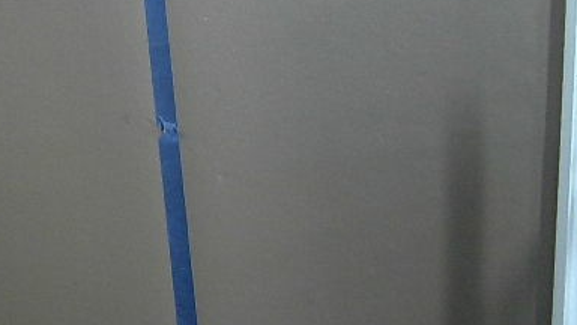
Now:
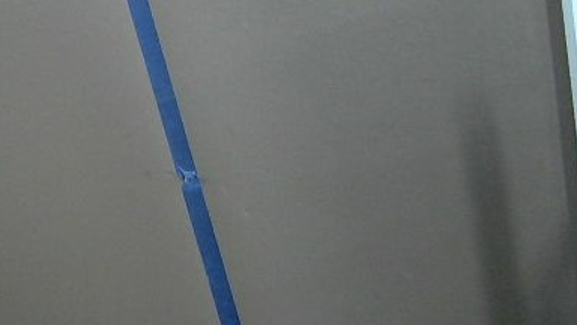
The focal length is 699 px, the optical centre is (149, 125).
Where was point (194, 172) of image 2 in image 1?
[174, 124]
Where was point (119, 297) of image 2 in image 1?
[73, 243]
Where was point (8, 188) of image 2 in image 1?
out of view
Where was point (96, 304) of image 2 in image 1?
[47, 247]
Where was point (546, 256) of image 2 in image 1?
[511, 273]
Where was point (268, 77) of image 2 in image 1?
[266, 41]
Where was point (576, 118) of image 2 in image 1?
[561, 137]
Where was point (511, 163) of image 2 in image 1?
[492, 172]
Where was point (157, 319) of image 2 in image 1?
[108, 273]
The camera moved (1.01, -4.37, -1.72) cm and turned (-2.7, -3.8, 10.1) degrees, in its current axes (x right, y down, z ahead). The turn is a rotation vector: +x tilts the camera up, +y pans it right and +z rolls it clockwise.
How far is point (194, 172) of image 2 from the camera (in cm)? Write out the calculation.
In image 1: (174, 124)
Lens distortion: small
With the camera's turn undone = (174, 124) rotated by (2.7, 3.8, -10.1) degrees = (217, 83)
Disparity in y = 83 - 172 = -89 px
Pixels from centre = 83 - 125 = -42 px
Depth = (focal length * move down - pixels from centre * move ahead) / disparity = (699 * (-4.37) - (-42) * (-1.72)) / (-89) = (-3054.63 - 72.24) / (-89) = -3126.87 / (-89) = 35.1 cm
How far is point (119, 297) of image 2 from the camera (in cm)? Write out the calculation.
In image 1: (73, 243)
Lens distortion: small
With the camera's turn undone = (73, 243) rotated by (2.7, 3.8, -10.1) degrees = (138, 216)
Disparity in y = 216 - 297 = -81 px
Pixels from centre = 216 - 125 = 91 px
Depth = (focal length * move down - pixels from centre * move ahead) / disparity = (699 * (-4.37) - 91 * (-1.72)) / (-81) = (-3054.63 - (-156.52)) / (-81) = -2898.11 / (-81) = 35.8 cm
